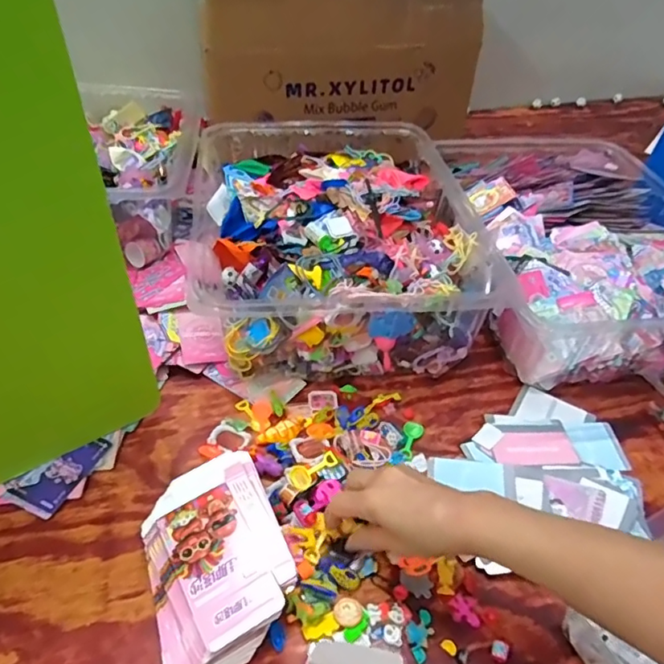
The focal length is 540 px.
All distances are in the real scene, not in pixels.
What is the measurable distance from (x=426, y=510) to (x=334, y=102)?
77.8 cm

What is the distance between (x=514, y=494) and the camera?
534 millimetres

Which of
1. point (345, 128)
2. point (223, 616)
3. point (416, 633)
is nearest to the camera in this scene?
point (223, 616)

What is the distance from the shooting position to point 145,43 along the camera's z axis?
105.3 cm

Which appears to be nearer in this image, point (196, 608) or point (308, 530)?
point (196, 608)

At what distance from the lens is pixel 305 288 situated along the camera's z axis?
1.922ft

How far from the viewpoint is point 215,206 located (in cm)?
66.8

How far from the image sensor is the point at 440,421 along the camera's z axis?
619 millimetres

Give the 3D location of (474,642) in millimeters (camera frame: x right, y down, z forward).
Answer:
(118, 258, 450)

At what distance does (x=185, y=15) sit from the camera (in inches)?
41.40

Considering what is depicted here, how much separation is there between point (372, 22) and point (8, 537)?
0.880m

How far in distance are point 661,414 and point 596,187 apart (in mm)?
372

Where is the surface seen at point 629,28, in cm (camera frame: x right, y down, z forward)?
(78.0, -79.7, 142.4)

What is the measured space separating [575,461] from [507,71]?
1160 millimetres

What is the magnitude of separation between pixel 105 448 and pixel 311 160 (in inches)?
18.96

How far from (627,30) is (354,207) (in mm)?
1255

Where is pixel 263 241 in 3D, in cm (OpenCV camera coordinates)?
(-8.0, -10.5, 62.8)

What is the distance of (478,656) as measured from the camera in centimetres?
44.2

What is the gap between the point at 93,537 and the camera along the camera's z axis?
0.502 metres

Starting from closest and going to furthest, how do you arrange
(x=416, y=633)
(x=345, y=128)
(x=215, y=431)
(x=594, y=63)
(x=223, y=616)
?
(x=223, y=616)
(x=416, y=633)
(x=215, y=431)
(x=345, y=128)
(x=594, y=63)

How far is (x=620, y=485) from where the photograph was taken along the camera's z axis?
1.756 ft

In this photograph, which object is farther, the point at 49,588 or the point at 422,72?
the point at 422,72

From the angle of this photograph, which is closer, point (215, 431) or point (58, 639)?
point (58, 639)
